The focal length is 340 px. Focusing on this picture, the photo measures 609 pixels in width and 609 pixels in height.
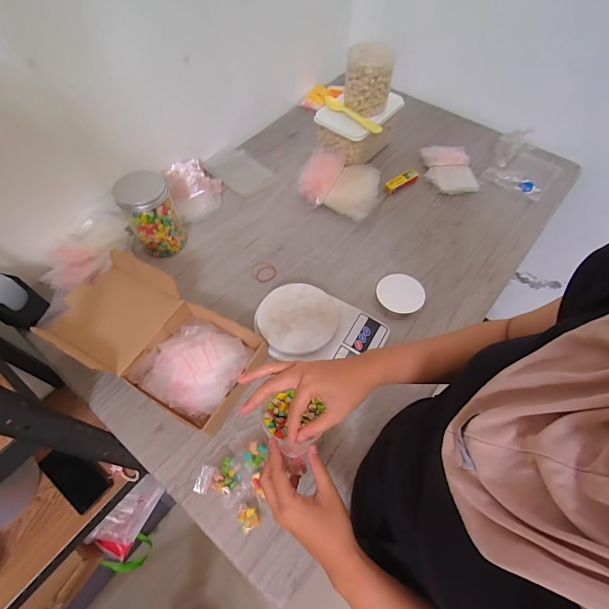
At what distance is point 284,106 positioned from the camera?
990 mm

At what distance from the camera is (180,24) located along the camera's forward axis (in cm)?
69.4

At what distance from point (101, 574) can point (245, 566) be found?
837 millimetres

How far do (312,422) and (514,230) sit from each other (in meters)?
0.679

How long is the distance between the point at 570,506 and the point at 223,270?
2.044 ft

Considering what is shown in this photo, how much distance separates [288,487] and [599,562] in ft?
0.800

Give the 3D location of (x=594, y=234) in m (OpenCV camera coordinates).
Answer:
(0.886, -0.206, 1.069)

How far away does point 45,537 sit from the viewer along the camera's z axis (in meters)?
0.631

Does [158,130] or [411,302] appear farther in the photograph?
[158,130]

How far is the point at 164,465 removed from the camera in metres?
0.471

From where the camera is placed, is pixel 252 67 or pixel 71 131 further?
pixel 252 67

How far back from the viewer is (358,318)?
592mm

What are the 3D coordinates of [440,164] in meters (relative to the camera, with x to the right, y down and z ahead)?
(0.334, -0.337, 0.874)

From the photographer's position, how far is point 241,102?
91.8 centimetres

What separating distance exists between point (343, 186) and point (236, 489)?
0.643 m

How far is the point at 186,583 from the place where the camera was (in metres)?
1.048

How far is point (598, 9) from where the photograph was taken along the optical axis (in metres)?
0.655

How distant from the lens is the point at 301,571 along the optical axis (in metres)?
0.403

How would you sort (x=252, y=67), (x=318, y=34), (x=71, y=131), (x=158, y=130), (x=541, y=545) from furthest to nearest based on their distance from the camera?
(x=158, y=130) → (x=252, y=67) → (x=318, y=34) → (x=71, y=131) → (x=541, y=545)

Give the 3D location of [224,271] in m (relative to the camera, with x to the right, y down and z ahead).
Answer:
(-0.161, -0.062, 0.685)

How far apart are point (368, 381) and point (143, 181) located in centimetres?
53.0

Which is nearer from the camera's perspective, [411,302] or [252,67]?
[411,302]

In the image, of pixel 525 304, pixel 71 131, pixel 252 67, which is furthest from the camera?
pixel 525 304
